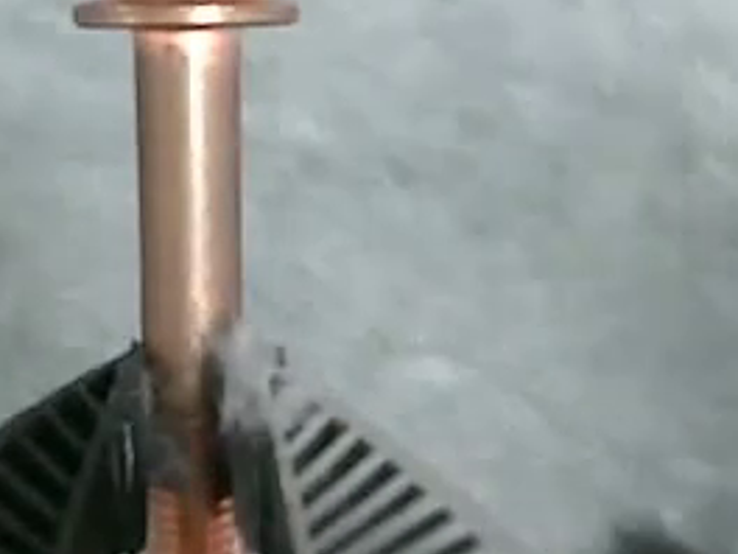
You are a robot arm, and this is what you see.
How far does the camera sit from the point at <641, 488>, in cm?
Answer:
27.4 centimetres
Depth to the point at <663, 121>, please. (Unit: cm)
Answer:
30.9 centimetres
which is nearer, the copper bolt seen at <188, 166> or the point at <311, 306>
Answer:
the copper bolt seen at <188, 166>
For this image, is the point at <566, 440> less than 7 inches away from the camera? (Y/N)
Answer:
N
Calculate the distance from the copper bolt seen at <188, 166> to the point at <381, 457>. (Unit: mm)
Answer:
34 millimetres
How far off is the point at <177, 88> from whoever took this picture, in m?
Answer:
0.119 metres
